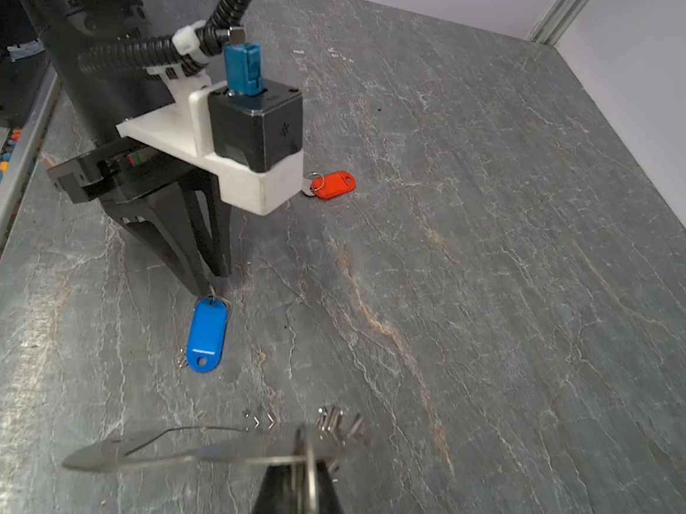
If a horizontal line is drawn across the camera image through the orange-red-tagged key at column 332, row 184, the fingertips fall below it.
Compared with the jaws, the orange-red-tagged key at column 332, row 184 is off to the right.
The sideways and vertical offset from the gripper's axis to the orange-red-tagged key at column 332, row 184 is 41 mm to the right and 28 mm down.
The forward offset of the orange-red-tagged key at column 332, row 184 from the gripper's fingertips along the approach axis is 291 mm.
